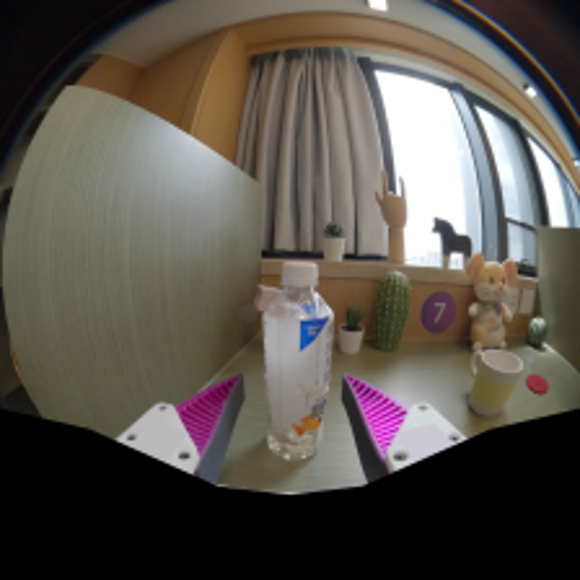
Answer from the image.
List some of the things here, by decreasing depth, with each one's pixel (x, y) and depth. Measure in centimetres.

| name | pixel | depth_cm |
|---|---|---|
| gray curtain | [309, 130] | 77.0 |
| wooden hand model | [392, 208] | 59.4 |
| green cactus | [332, 229] | 56.9 |
| potted succulent plant | [332, 231] | 56.8 |
| black horse figurine | [451, 242] | 54.3 |
| potted succulent plant | [350, 335] | 48.1 |
| green cactus | [394, 299] | 46.4 |
| clear plastic bottle | [299, 327] | 17.5 |

